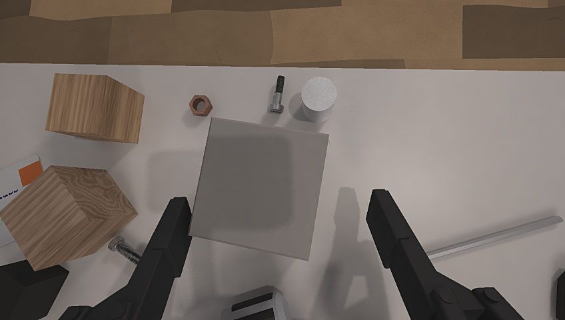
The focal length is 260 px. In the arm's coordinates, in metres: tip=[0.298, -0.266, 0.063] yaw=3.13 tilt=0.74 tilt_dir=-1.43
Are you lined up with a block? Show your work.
Block: at (66, 215)
Where the gripper would land if it went straight down: (287, 204)
Error right in the image: about -0.117 m
Error up in the image: about 0.001 m
Image right, in the arm's axes = (cos(yaw), sin(yaw)) = (cos(3.13), sin(3.13)) = (-1.000, 0.012)
Image up, in the arm's axes = (-sin(yaw), cos(yaw)) = (-0.012, -1.000)
Move = error right * image right + error up * image up = -0.117 * (-1.000, 0.012) + 0.001 * (-0.012, -1.000) = (0.117, -0.002) m
Goal = tip + move = (0.298, -0.266) + (0.117, -0.002) = (0.415, -0.268) m
Distance to move = sqrt(0.117^2 + (-0.002)^2) = 0.117 m
Lined up (within 0.02 m)? 0.117 >= 0.02, so no
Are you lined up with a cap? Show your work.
Cap: at (318, 99)
Where the gripper would land if it went straight down: (287, 204)
Error right in the image: about 0.023 m
Error up in the image: about 0.059 m
Image right, in the arm's axes = (cos(yaw), sin(yaw)) = (cos(3.13), sin(3.13)) = (-1.000, 0.012)
Image up, in the arm's axes = (-sin(yaw), cos(yaw)) = (-0.012, -1.000)
Move = error right * image right + error up * image up = 0.023 * (-1.000, 0.012) + 0.059 * (-0.012, -1.000) = (-0.024, -0.059) m
Goal = tip + move = (0.298, -0.266) + (-0.024, -0.059) = (0.274, -0.325) m
Distance to move = sqrt((-0.024)^2 + (-0.059)^2) = 0.064 m
Lined up (within 0.02 m)? 0.064 >= 0.02, so no
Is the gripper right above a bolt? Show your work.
Bolt: at (278, 97)
Where the gripper would land if it went straight down: (287, 204)
Error right in the image: about -0.003 m
Error up in the image: about 0.070 m
Image right, in the arm's axes = (cos(yaw), sin(yaw)) = (cos(3.13), sin(3.13)) = (-1.000, 0.012)
Image up, in the arm's axes = (-sin(yaw), cos(yaw)) = (-0.012, -1.000)
Move = error right * image right + error up * image up = -0.003 * (-1.000, 0.012) + 0.070 * (-0.012, -1.000) = (0.002, -0.070) m
Goal = tip + move = (0.298, -0.266) + (0.002, -0.070) = (0.300, -0.336) m
Distance to move = sqrt(0.002^2 + (-0.070)^2) = 0.070 m
Lined up (within 0.02 m)? 0.070 >= 0.02, so no
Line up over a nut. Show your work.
Nut: at (195, 103)
Where the gripper would land if it went straight down: (287, 204)
Error right in the image: about -0.061 m
Error up in the image: about 0.071 m
Image right, in the arm's axes = (cos(yaw), sin(yaw)) = (cos(3.13), sin(3.13)) = (-1.000, 0.012)
Image up, in the arm's axes = (-sin(yaw), cos(yaw)) = (-0.012, -1.000)
Move = error right * image right + error up * image up = -0.061 * (-1.000, 0.012) + 0.071 * (-0.012, -1.000) = (0.060, -0.072) m
Goal = tip + move = (0.298, -0.266) + (0.060, -0.072) = (0.358, -0.338) m
Distance to move = sqrt(0.060^2 + (-0.072)^2) = 0.094 m
Lined up before the move (within 0.02 m)? 0.094 >= 0.02, so no
